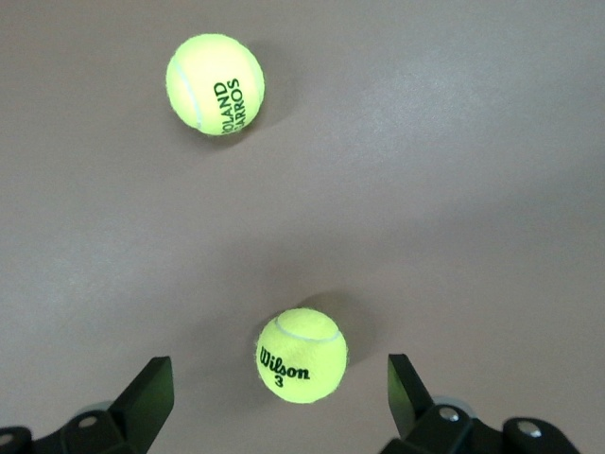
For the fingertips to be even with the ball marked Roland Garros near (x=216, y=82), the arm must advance 85 millimeters.
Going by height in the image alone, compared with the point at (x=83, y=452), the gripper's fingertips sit higher.
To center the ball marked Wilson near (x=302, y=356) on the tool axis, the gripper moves 10 millimeters to the right and 36 millimeters down.
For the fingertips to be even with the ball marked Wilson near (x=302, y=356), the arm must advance 79 millimeters.
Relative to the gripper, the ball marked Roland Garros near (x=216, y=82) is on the left.
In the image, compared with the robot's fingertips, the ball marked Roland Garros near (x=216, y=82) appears higher.
